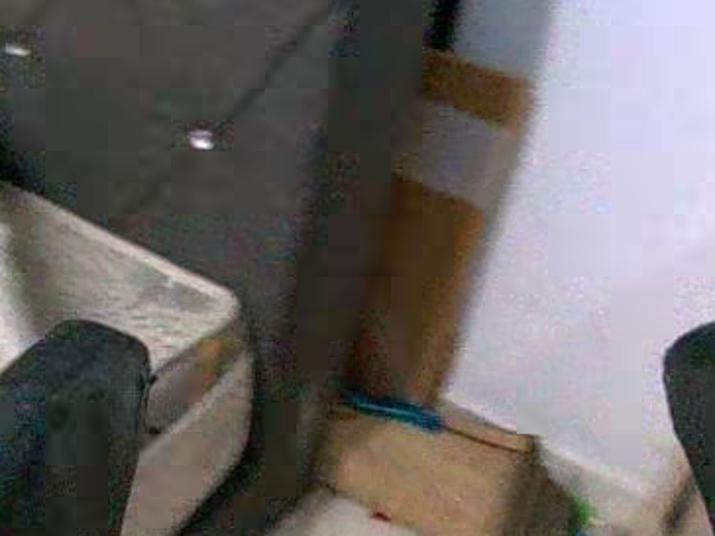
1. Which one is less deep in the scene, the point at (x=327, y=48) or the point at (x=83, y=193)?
Of the point at (x=327, y=48) and the point at (x=83, y=193), the camera is closer to the point at (x=327, y=48).
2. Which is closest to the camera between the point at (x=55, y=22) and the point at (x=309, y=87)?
Out of the point at (x=55, y=22) and the point at (x=309, y=87), closest to the camera is the point at (x=309, y=87).
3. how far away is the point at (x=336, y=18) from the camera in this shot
The distance between the lens and the point at (x=336, y=18) is 71.0 centimetres.
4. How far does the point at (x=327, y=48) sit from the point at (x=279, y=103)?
A straight line from the point at (x=279, y=103) to the point at (x=327, y=48) would be 7.5 centimetres long.
